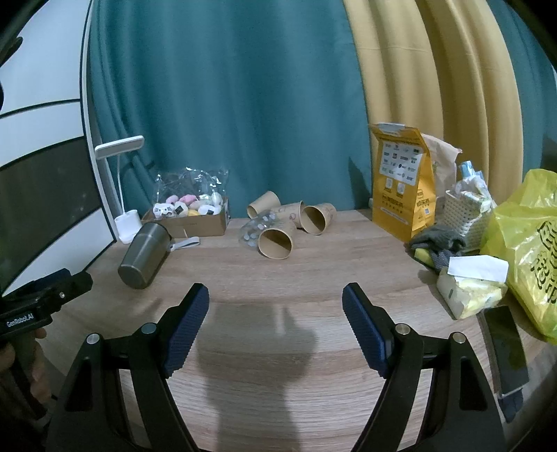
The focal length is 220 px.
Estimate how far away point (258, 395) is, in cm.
19.9
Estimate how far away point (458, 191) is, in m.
0.35
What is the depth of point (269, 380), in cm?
21.7
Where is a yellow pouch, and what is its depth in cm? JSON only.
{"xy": [403, 173], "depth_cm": 39.4}
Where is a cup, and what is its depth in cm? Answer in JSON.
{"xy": [267, 200], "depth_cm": 63.0}
